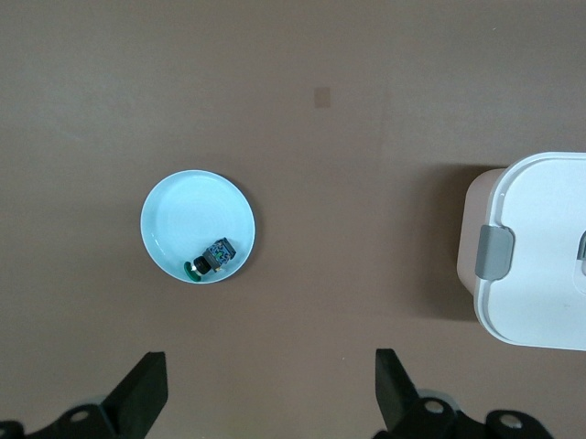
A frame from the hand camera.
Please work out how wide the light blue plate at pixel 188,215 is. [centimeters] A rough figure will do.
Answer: Just about 19 centimeters.
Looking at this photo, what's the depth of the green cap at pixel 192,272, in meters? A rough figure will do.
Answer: I'd estimate 0.57 meters.
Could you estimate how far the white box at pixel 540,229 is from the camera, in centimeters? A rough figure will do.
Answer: It's 40 centimeters away.
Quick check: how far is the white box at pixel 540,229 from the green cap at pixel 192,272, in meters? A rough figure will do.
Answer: It's about 0.48 meters.
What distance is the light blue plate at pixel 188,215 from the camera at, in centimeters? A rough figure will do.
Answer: The camera is 58 centimeters from the light blue plate at pixel 188,215.
